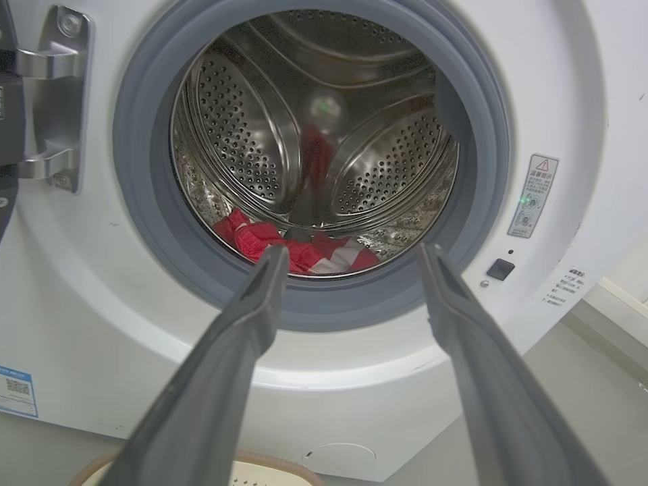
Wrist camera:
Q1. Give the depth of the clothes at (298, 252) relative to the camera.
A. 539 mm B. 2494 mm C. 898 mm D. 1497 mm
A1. A.

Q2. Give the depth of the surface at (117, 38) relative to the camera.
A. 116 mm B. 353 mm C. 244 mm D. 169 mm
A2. C.

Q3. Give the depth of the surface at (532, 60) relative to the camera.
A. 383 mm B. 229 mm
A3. B.

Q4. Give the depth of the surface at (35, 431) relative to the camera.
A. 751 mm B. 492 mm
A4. B.

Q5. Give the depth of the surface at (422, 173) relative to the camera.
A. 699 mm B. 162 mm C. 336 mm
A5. A.

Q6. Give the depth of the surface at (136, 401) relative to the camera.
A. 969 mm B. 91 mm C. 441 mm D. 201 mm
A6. C.

